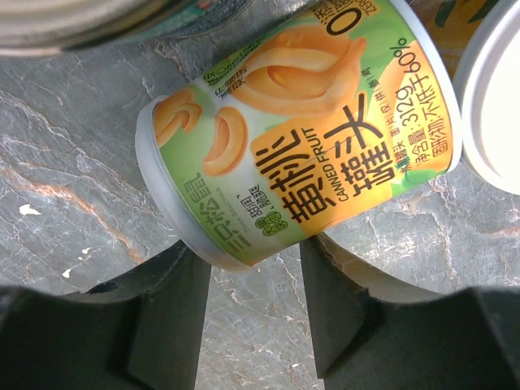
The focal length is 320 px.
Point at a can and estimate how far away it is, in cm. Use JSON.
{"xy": [331, 115], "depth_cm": 8.3}
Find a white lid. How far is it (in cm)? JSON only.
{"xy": [486, 81], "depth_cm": 8.0}
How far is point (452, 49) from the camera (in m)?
0.089
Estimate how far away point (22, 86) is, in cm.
14.8
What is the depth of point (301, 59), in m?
0.085
